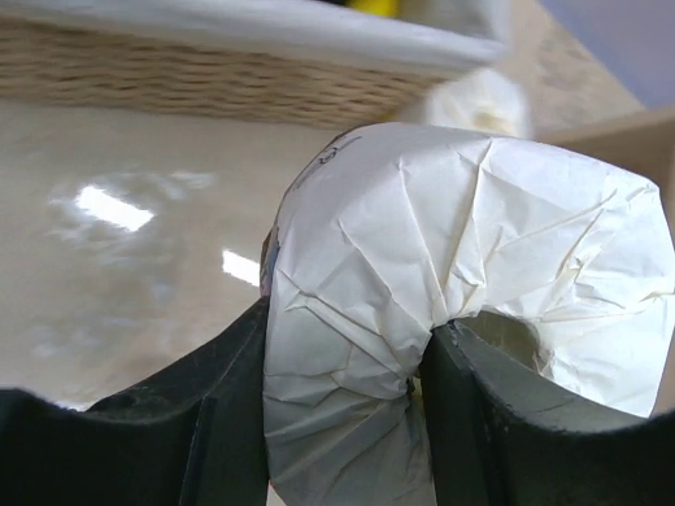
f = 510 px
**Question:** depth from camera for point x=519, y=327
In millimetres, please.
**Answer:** 126 millimetres

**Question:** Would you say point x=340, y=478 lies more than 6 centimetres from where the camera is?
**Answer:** Yes

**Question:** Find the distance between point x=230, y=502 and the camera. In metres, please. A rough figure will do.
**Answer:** 0.09 metres

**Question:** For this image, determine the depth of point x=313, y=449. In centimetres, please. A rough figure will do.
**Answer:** 12 centimetres

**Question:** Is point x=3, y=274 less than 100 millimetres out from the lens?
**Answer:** No

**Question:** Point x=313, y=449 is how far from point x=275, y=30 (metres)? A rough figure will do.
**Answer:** 0.19 metres

